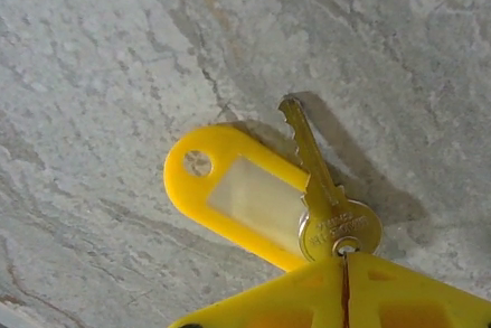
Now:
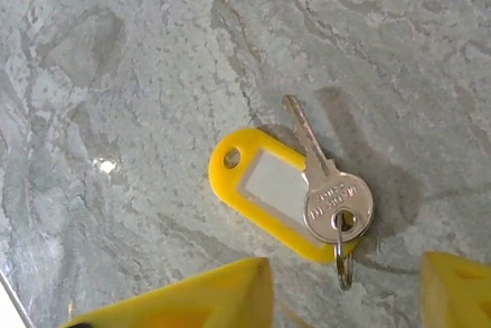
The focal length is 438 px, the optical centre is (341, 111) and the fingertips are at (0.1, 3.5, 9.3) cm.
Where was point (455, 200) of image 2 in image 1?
[467, 228]
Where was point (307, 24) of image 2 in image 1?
out of view
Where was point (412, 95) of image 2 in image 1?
[450, 121]
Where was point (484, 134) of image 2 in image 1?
out of view
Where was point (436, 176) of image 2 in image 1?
[454, 206]
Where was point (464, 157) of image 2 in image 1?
[490, 193]
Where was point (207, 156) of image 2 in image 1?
[159, 147]
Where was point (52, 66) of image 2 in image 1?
out of view
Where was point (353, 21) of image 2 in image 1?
out of view
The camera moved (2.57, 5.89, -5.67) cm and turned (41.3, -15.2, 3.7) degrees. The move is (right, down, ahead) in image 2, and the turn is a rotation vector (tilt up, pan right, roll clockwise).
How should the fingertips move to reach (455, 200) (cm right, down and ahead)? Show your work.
In image 1: (467, 228)
Lens distortion: small
Corrected for the turn = (467, 228) rotated by (-41.3, 15.2, -3.7) degrees = (825, 841)
Shift in y = 841 - 200 = 641 px
Pixels from centre = 841 - 111 = 730 px
Depth = (focal length × move down - pixels from centre × move ahead) / shift = (438 × 5.89 - 730 × (-5.67)) / 641 = (2579.82 - (-4139.1)) / 641 = 6718.92 / 641 = 10.5 cm
Right of the camera = (x - centre x) × depth / focal length = (455 - 341) × 10.5 / 438 = 2.7 cm
Down from the camera = (y - centre y) × depth / focal length = (200 - 111) × 10.5 / 438 = 2.1 cm
From the fingertips = (right, down, depth) - fingertips = (2.7, 2.1, 10.5) - (0.1, 3.5, 9.3) = (2.6, -1.4, 1.2) cm
Would the fingertips close on that exact spot? no
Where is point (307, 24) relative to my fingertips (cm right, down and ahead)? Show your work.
In image 1: out of view, so can't triangulate
Depth ≈ 12.8 cm
Right of the camera = (x - centre x) × depth / focal length = (307 - 341) × 12.8 / 438 = -1.0 cm
Down from the camera = (y - centre y) × depth / focal length = (24 - 111) × 12.8 / 438 = -2.5 cm
From the fingertips = (right, down, depth) - fingertips = (-1.0, -2.5, 12.8) - (0.1, 3.5, 9.3) = (-1.1, -6.0, 3.5) cm
Would the fingertips close on that exact spot? no
